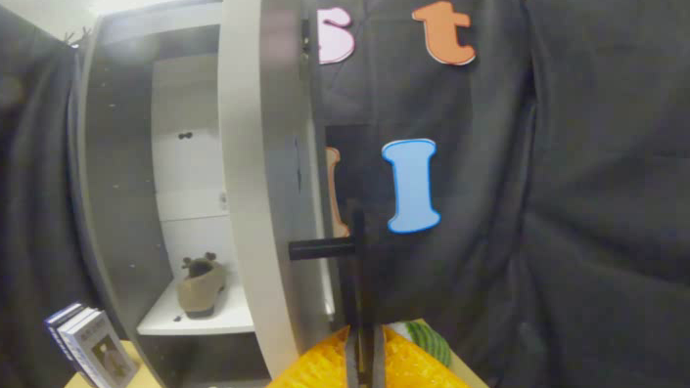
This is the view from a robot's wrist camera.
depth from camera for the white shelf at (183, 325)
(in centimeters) 17.6 cm.
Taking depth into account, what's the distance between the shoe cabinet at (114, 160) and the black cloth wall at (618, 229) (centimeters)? 45.9 cm.
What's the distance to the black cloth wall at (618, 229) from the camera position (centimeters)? 24.6 cm.
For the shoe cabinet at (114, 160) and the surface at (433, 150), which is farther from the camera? The surface at (433, 150).
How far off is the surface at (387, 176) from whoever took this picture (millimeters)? 366 mm.
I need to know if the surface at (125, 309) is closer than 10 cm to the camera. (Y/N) N.
